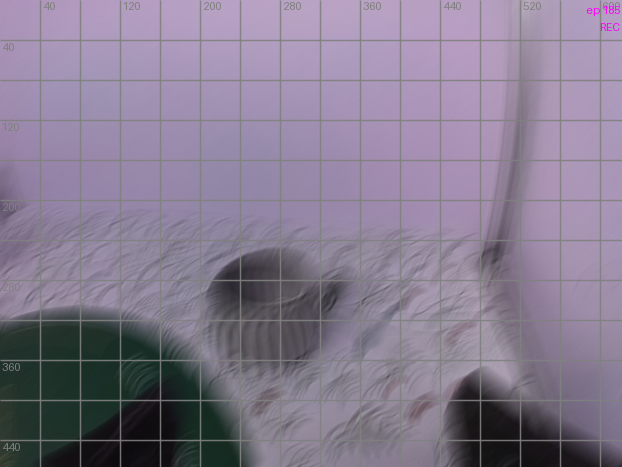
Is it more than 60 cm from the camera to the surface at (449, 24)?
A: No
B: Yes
A
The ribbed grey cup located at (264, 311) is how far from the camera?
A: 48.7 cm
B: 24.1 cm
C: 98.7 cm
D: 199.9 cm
B
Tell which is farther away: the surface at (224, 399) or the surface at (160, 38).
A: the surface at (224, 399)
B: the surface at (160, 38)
B
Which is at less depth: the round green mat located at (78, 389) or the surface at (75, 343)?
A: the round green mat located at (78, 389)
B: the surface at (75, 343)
A
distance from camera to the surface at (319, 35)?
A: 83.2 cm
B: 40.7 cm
B
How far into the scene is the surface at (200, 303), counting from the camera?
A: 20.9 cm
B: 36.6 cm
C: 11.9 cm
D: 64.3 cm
B
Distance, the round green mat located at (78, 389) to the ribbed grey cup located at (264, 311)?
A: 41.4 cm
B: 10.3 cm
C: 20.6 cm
C
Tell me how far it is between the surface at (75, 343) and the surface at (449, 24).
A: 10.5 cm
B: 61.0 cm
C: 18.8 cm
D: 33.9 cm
B
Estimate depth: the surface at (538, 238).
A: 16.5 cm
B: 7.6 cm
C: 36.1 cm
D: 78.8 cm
C
